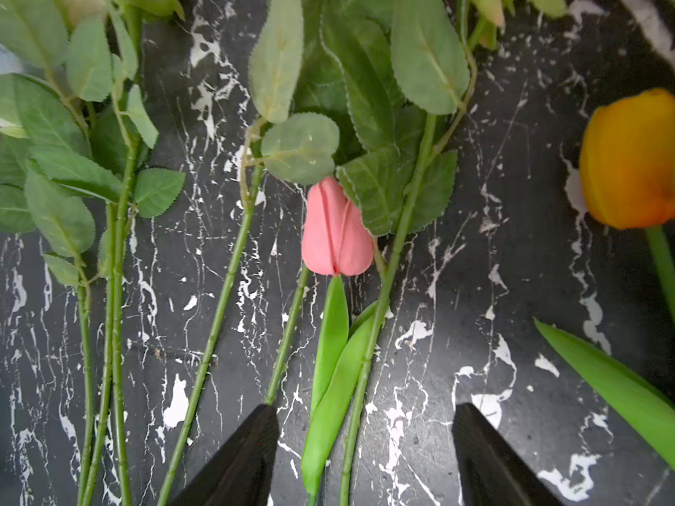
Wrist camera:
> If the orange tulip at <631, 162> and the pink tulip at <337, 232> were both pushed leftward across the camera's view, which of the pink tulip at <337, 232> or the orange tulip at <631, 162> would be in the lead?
the pink tulip
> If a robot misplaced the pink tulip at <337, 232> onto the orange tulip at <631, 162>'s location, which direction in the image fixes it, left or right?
left
